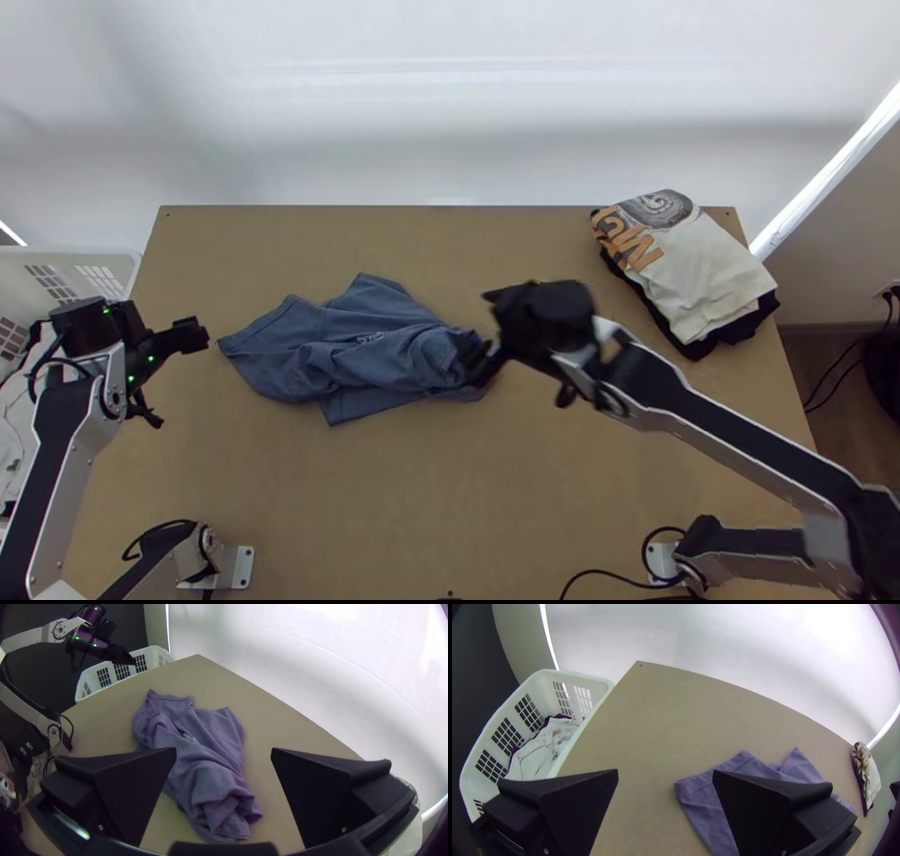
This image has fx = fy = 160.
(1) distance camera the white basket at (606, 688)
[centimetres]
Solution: Around 40.2 cm.
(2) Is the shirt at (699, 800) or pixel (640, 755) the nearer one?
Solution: The shirt at (699, 800).
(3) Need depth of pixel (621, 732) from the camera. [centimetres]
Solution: Around 30.0 cm.
